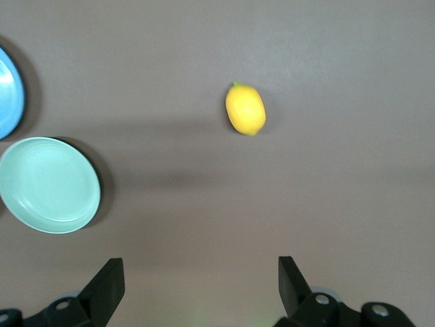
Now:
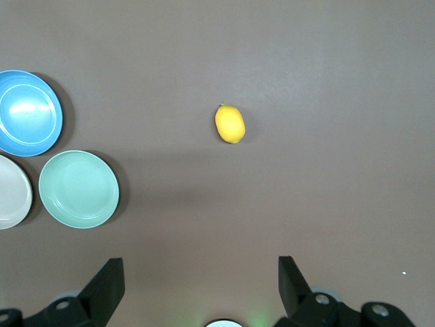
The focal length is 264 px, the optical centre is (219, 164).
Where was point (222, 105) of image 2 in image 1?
[235, 84]
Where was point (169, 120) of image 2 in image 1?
[165, 102]
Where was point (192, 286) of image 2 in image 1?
[190, 300]
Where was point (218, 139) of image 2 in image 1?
[229, 128]
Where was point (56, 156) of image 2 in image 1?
[18, 143]
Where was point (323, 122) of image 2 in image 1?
[364, 110]
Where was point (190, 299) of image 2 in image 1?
[187, 314]
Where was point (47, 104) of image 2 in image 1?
[3, 75]
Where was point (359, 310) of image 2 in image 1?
on the gripper
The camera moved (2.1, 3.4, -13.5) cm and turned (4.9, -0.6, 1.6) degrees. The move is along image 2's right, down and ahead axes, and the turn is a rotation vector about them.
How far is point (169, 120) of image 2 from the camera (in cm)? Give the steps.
In image 1: (165, 102)
Lens distortion: small
Corrected for the turn = (165, 102) rotated by (-4.9, 0.6, -1.6) degrees = (167, 127)
Parallax in y = 127 - 120 = 7 px, too small to triangulate
Depth ≈ 61.7 cm
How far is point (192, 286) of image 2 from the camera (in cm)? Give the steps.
In image 1: (190, 300)
Lens distortion: small
Corrected for the turn = (190, 300) rotated by (-4.9, 0.6, -1.6) degrees = (196, 331)
Parallax in y = 331 - 286 = 45 px
Pixels from centre = 331 - 164 = 167 px
Depth = (focal length * move down - pixels from centre * move ahead) / parallax = (264 * 3.4 - 167 * (-13.5)) / 45 = (897.6 - (-2254.5)) / 45 = 3152.1 / 45 = 70.0 cm
